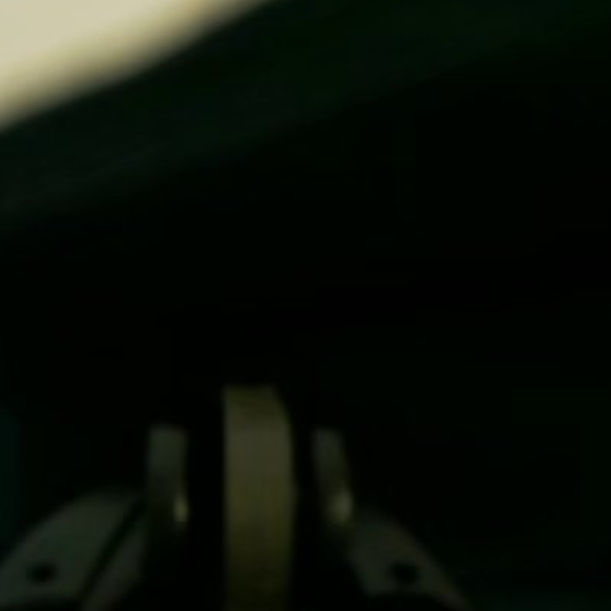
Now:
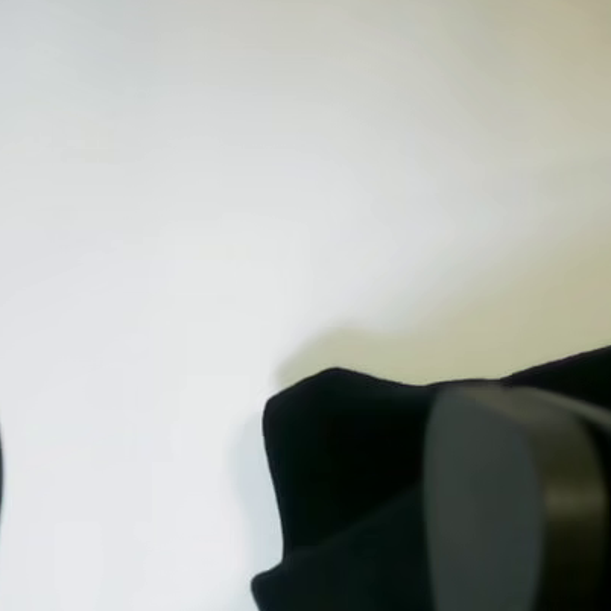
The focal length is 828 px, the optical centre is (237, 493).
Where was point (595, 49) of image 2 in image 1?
out of view
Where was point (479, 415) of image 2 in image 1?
on the gripper
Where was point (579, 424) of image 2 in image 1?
on the gripper
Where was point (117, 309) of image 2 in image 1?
out of view
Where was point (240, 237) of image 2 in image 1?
out of view
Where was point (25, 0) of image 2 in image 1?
out of view
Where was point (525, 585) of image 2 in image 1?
on the gripper
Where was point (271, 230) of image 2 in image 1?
out of view
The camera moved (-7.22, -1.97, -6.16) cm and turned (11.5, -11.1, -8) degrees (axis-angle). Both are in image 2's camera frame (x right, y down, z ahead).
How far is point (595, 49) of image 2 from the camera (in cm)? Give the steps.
Match in image 1: out of view, so can't triangulate
Estimated depth ≈ 24.0 cm
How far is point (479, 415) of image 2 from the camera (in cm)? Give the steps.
Match in image 1: it moves with the camera, so can't triangulate
Estimated depth ≈ 9.3 cm
